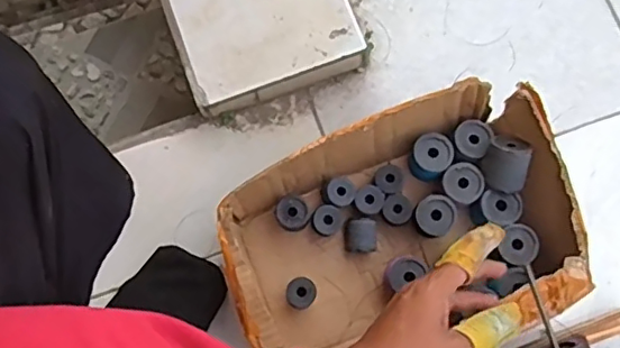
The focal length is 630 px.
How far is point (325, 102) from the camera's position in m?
0.77

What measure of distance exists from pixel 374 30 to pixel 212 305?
38.8 cm

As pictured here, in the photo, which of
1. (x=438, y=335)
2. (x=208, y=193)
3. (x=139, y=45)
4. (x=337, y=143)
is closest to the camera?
(x=438, y=335)

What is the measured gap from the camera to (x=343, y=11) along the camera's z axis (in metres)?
0.74

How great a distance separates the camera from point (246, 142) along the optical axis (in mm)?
763

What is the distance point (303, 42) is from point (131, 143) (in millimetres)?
237

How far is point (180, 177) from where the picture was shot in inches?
29.54

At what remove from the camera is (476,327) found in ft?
1.61

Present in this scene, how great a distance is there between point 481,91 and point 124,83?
541 mm

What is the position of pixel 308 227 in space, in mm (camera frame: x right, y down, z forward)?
(-2, 62, 729)

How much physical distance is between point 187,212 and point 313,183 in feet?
0.51

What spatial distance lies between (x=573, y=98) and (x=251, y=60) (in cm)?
39.4

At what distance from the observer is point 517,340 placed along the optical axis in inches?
25.36

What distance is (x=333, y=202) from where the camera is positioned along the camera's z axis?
70.4 centimetres

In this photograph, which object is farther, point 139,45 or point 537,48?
point 139,45

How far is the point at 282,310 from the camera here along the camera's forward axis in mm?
713

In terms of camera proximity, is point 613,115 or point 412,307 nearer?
point 412,307

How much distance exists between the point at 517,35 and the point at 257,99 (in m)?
0.33

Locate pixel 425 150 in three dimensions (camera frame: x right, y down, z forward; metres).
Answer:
(0.129, -0.026, 0.703)

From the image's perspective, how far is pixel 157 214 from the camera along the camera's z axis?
2.426ft

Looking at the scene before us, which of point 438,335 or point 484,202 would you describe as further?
point 484,202

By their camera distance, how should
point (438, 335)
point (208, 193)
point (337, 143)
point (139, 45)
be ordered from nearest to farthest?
1. point (438, 335)
2. point (337, 143)
3. point (208, 193)
4. point (139, 45)

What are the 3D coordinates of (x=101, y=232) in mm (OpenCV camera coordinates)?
(-149, 42, 450)
